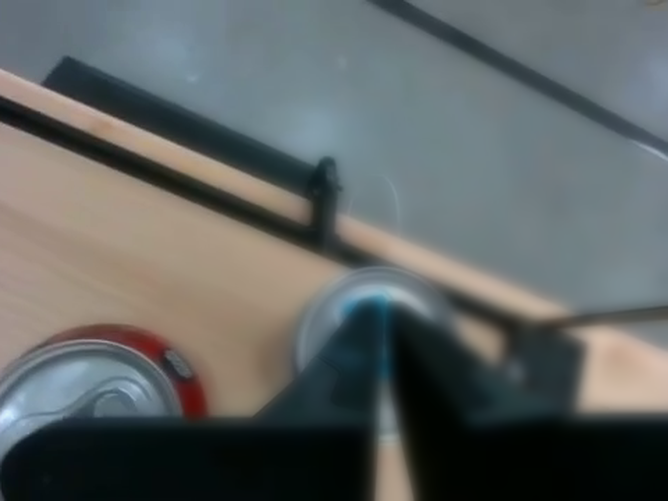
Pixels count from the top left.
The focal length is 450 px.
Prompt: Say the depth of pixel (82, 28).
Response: 117.4 cm

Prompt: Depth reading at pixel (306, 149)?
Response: 122.2 cm

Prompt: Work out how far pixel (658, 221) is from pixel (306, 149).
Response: 116.6 cm

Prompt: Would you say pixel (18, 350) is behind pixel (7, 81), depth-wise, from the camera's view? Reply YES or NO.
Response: NO

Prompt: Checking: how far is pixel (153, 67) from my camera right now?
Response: 118.8 cm

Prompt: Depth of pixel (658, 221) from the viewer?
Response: 142.6 cm

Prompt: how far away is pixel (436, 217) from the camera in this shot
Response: 125.4 cm

